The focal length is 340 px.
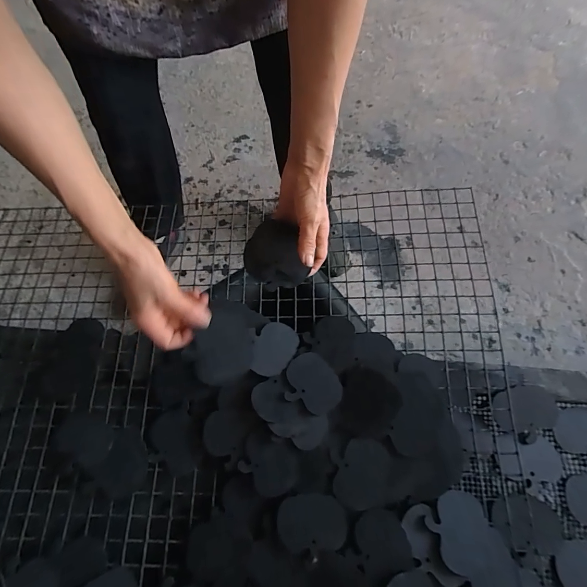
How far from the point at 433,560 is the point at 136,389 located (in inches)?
16.28

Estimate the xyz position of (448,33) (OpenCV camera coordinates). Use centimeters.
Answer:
(50.6, -85.3, 112.2)

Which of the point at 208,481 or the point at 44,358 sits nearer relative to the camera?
the point at 208,481

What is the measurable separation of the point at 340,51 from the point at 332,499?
0.465m

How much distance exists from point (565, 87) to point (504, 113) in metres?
0.230

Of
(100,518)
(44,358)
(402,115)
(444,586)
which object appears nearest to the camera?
(444,586)

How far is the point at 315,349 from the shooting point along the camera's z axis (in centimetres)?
47.0

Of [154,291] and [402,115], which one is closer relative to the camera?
[154,291]

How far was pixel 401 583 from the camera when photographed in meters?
0.359

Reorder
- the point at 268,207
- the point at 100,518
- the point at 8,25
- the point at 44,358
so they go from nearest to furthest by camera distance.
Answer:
the point at 8,25 < the point at 100,518 < the point at 44,358 < the point at 268,207

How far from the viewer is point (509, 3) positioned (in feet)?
3.779

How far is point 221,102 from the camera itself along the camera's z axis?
3.425ft

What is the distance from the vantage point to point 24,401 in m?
0.471

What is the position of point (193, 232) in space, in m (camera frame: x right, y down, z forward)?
(-0.255, -0.155, 0.868)

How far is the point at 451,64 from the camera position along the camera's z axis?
41.85 inches

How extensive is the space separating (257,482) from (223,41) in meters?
0.550

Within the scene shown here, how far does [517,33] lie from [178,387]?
1441 mm

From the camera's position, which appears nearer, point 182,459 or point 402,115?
point 182,459

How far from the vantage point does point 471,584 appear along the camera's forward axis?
14.35 inches

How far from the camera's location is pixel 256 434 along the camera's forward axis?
43.0cm

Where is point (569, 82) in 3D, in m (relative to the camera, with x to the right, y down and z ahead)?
(0.815, -0.622, 1.010)

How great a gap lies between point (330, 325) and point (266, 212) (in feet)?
1.654

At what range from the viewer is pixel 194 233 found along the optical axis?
869 millimetres
